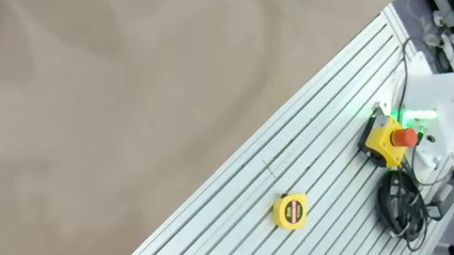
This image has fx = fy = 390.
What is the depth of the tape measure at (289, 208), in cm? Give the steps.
Physical span ≈ 5.6 cm
Edges: (289, 194), (289, 228)
Span in pixels = 228 - 194 = 34 px
Depth = focal length × physical span / span in pixels = 390 × 5.6 / 34 = 64.2 cm
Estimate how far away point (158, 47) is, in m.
0.397
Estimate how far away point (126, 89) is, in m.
0.381
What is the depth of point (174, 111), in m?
0.408
